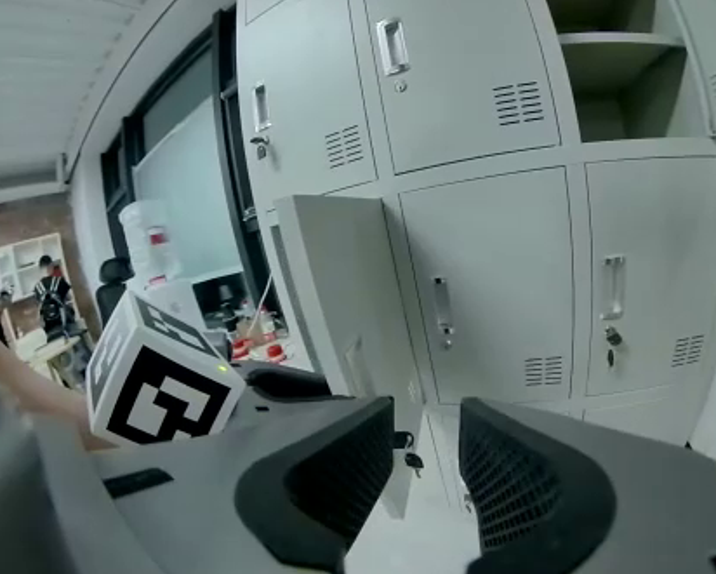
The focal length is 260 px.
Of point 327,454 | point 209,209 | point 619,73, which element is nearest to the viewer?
point 327,454

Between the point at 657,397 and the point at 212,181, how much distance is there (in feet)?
7.812

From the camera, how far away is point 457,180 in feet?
1.182

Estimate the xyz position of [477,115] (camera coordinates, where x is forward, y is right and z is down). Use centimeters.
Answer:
(31.7, 16.4, -25.6)

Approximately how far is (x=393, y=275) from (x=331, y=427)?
372 millimetres

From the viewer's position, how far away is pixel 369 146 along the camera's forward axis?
1.348ft

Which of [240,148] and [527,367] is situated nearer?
[527,367]

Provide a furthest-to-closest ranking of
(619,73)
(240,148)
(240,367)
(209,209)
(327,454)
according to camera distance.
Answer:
(209,209) > (240,148) > (619,73) > (240,367) > (327,454)

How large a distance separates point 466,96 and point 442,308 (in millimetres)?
350

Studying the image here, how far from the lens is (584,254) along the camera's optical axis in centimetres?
30.0

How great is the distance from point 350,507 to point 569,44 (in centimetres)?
60.8

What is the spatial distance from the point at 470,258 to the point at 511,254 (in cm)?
6.7

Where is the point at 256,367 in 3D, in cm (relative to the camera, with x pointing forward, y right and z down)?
(23.9, -9.3, 7.2)

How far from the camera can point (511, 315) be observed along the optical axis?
386 millimetres

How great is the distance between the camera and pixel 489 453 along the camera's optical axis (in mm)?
81

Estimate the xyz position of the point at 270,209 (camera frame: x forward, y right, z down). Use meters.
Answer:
(0.547, -0.187, -0.157)

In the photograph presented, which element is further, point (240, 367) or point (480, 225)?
point (480, 225)

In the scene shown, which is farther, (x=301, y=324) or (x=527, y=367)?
(x=301, y=324)

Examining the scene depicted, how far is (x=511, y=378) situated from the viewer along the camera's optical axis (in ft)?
1.376

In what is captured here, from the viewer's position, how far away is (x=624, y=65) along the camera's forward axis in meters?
0.256

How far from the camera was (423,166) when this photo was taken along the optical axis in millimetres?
380

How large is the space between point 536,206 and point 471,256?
128mm

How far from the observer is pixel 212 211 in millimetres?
1852
